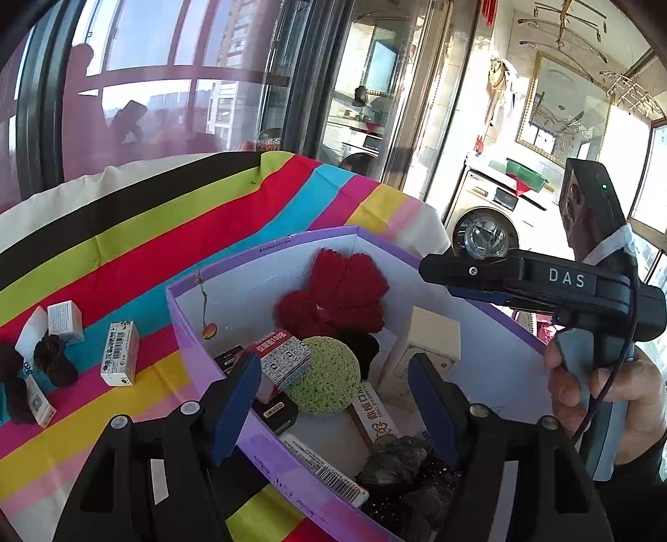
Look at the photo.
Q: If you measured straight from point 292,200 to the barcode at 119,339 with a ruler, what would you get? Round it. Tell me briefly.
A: Looks like 32 cm.
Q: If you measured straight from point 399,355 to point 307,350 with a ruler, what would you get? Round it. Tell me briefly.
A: Looks like 8 cm.
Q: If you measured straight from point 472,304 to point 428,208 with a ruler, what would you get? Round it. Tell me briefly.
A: Looks like 13 cm.
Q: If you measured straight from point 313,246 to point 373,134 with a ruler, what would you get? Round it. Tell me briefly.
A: Looks like 184 cm.
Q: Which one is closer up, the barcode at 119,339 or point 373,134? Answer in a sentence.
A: The closer one is the barcode at 119,339.
